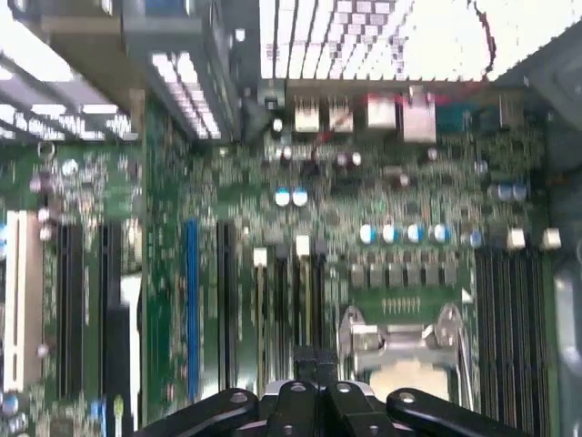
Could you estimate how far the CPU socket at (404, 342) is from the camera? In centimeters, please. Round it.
approx. 19 centimeters
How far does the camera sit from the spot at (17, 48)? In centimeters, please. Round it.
approx. 10 centimeters
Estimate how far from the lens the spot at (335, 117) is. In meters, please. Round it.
approx. 0.19 meters
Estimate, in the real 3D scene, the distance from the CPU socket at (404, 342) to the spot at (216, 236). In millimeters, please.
approx. 116 millimeters
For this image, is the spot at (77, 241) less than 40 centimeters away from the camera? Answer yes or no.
yes
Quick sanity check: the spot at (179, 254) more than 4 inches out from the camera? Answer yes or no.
yes
